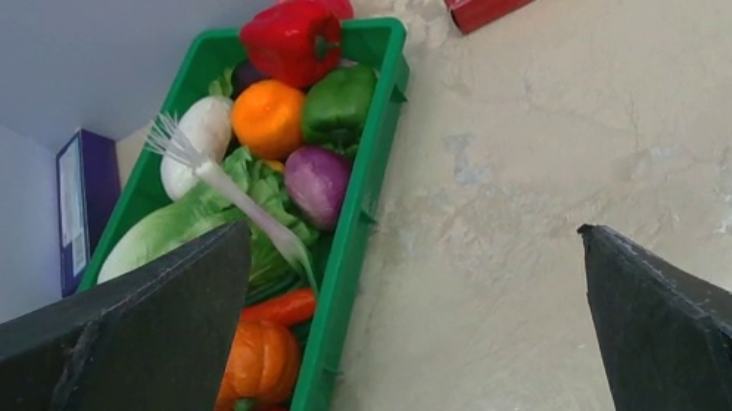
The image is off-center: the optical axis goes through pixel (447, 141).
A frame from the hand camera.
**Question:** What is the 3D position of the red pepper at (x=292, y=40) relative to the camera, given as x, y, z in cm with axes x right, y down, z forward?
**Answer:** -13.4, -8.8, 49.7

